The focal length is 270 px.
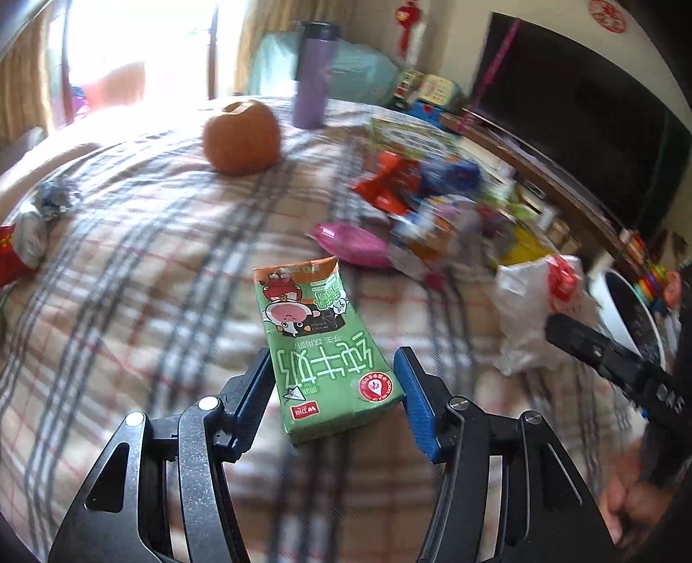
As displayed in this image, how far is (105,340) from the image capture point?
0.386 ft

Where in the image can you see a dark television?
(575, 126)

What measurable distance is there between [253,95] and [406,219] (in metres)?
2.118

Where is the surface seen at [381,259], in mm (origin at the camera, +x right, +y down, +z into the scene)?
(33, -18, 180)

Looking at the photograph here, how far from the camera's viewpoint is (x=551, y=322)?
0.113 metres

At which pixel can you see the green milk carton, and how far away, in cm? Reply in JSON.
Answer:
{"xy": [322, 347], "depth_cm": 10.6}

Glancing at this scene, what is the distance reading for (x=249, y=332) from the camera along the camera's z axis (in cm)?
14.4

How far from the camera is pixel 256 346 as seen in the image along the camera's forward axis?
0.457 ft

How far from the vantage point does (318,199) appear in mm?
237

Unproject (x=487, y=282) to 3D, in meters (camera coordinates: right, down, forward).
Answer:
(0.131, -0.003, 0.200)

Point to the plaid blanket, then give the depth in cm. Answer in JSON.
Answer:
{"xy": [130, 260], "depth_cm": 15.2}

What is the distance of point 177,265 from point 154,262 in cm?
1.9

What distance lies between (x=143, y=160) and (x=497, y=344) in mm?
424

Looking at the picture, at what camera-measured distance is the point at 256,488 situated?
0.090m

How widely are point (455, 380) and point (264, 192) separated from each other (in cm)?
22.0

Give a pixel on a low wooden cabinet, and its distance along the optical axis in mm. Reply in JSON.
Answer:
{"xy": [541, 173], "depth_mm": 827}

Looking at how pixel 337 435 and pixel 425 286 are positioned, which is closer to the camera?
pixel 337 435

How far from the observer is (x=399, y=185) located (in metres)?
0.197

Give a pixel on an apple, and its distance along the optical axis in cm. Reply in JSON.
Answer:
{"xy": [242, 139], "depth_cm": 22.5}

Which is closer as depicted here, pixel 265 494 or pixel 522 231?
pixel 265 494

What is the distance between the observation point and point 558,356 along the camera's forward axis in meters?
0.124

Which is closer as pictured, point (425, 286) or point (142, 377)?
point (142, 377)
